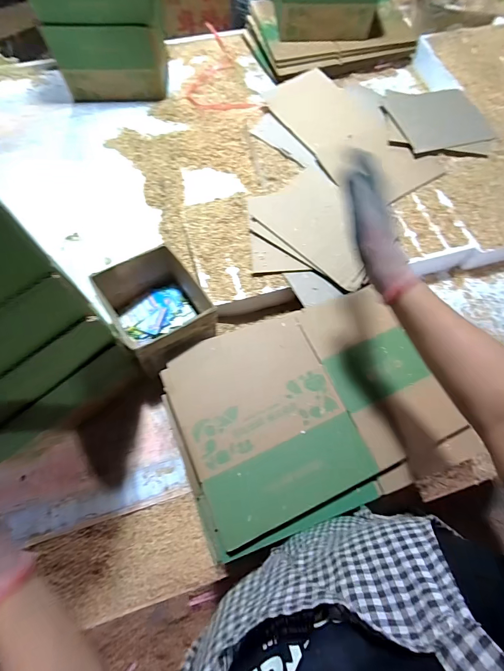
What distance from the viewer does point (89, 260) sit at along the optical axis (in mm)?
724

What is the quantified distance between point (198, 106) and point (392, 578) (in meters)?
1.06

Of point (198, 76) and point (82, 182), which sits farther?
point (198, 76)

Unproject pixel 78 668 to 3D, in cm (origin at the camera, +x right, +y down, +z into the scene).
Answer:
(-15.3, 29.4, 29.9)

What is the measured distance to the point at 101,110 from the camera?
3.003 ft

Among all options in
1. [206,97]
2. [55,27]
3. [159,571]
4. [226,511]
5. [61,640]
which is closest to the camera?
[61,640]

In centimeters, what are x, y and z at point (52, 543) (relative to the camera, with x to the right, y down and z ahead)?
(-31.4, 32.6, 53.1)

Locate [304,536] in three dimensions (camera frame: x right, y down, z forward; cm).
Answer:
(7.0, 27.0, 45.4)

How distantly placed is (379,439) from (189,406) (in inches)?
11.86

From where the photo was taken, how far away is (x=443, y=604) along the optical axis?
19.4 cm

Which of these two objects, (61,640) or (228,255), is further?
(228,255)

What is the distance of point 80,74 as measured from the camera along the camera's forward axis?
2.772 ft

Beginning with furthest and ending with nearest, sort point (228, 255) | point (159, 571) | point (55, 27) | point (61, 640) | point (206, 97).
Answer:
1. point (206, 97)
2. point (55, 27)
3. point (228, 255)
4. point (159, 571)
5. point (61, 640)

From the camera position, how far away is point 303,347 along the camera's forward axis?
0.56m

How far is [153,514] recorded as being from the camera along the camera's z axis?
55.0 centimetres

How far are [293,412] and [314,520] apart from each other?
0.16 m

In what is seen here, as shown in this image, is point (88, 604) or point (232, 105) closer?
point (88, 604)

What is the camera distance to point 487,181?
0.76m

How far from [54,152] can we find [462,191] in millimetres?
980

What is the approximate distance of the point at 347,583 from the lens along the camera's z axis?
0.810ft

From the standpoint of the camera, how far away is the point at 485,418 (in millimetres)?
322

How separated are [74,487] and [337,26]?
4.130 feet

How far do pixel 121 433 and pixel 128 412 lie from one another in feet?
0.12
